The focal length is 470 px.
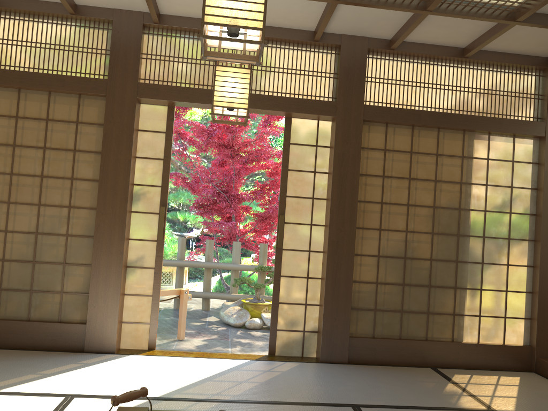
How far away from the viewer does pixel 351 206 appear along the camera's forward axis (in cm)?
432

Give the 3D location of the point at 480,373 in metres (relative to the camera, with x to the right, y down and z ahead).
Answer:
(1.84, 1.50, 4.23)

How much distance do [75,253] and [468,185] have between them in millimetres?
3669

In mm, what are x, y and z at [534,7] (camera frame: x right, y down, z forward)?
(1898, -1439, 3453)

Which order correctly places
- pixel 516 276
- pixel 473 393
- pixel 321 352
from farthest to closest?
pixel 516 276
pixel 321 352
pixel 473 393

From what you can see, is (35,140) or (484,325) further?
(484,325)

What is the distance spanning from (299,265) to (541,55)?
307cm

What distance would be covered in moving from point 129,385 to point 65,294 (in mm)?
1243

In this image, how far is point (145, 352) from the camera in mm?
4175

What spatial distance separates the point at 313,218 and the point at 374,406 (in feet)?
5.88

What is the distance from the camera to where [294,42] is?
4380 millimetres

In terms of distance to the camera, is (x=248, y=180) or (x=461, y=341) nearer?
(x=461, y=341)

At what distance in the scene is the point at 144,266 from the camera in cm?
432

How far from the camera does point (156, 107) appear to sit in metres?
4.38

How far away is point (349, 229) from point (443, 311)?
3.96ft

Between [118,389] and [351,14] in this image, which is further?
[351,14]

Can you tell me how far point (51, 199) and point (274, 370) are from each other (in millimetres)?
2418

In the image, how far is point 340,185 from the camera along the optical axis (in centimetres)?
432

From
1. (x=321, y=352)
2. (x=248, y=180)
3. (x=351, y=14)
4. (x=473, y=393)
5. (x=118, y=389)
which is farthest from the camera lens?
(x=248, y=180)

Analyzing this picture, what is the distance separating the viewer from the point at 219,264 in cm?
683

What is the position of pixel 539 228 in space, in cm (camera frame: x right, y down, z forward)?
(253, 22, 452)

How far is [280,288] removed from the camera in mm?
4432

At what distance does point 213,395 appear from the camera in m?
3.24
